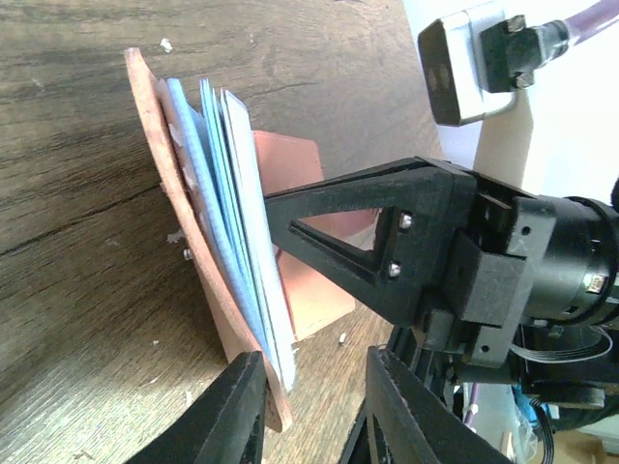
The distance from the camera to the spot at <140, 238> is 13.0 centimeters.
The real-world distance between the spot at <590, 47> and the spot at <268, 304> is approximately 56.8 centimeters.
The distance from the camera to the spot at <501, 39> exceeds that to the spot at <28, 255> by 2.8 centimeters.
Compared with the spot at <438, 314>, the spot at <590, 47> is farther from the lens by 32.7 centimeters.
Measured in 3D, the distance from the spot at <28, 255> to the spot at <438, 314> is 13.3 centimeters.
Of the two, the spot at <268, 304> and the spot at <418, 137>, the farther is the spot at <418, 137>.
